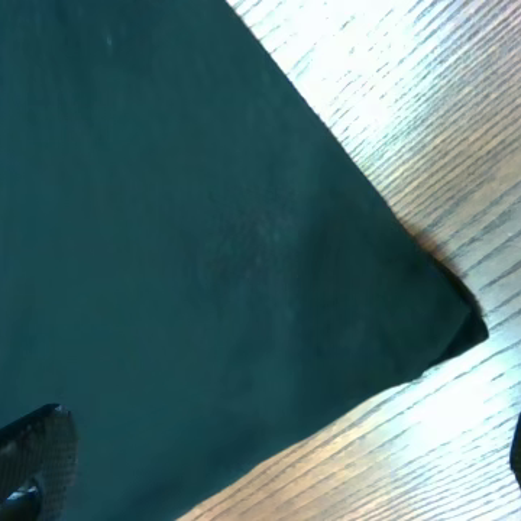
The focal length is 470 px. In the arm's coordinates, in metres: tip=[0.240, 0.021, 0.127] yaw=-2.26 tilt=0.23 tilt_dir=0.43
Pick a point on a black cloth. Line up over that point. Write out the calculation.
Black cloth: at (129, 253)
Going straight down, the gripper lands at: (355, 240)
Error right in the image ≈ -0.121 m
Error up in the image ≈ -0.015 m
Image right, in the arm's axes = (cos(yaw), sin(yaw)) = (cos(-2.26), sin(-2.26)) = (-0.636, -0.772)
Image up, in the arm's axes = (-sin(yaw), cos(yaw)) = (0.772, -0.636)
Move = error right · image right + error up · image up = -0.121 · (-0.636, -0.772) + (-0.015) · (0.772, -0.636) = (0.065, 0.103) m
Target = tip + move = (0.240, 0.021) + (0.065, 0.103) = (0.305, 0.124) m
Length of the move = √(0.065² + 0.103²) = 0.122 m
Lined up to begin with (within 0.02 m)? 0.122 ≥ 0.02, so no
